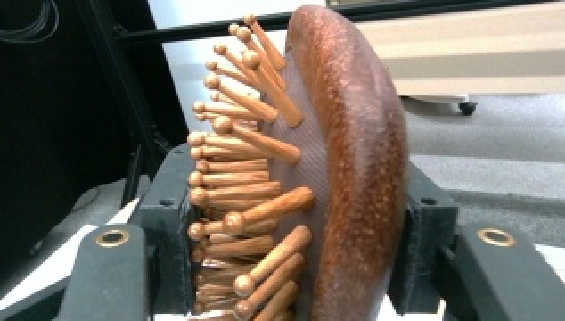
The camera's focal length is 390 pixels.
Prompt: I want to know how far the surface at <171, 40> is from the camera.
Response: 119.5 cm

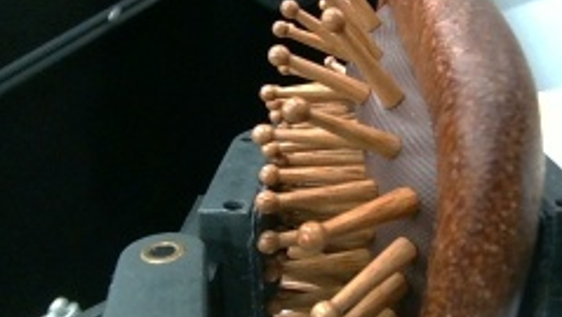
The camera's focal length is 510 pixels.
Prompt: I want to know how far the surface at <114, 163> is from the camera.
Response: 125.2 cm

